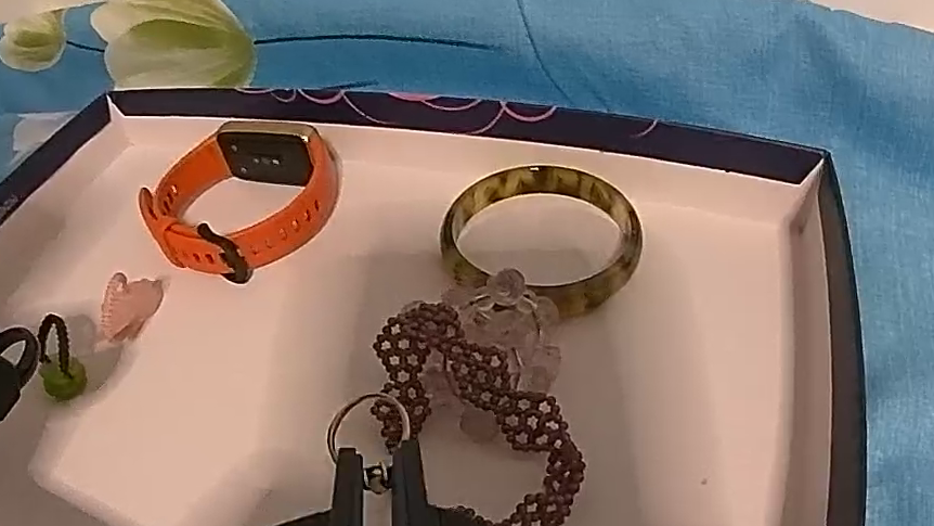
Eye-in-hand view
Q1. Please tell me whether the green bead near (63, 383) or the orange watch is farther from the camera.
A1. The orange watch.

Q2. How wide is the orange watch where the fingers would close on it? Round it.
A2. 7 cm.

